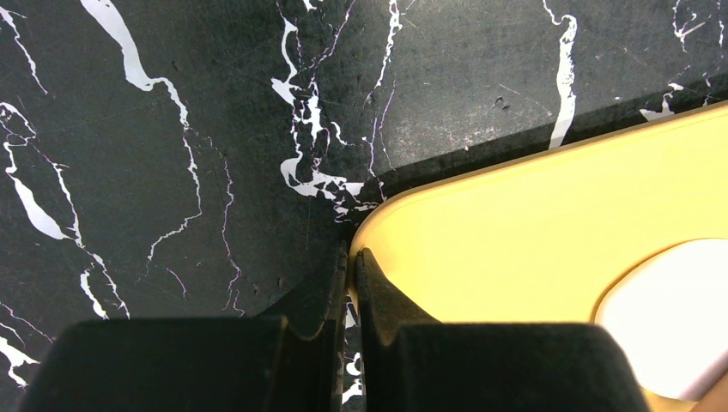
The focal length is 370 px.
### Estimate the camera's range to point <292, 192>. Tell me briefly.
5.6 in, roughly.

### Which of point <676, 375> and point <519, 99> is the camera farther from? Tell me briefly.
That would be point <676, 375>.

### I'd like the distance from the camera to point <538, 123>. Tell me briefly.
5.3 in.

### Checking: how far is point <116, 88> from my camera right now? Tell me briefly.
Its depth is about 4.8 in.

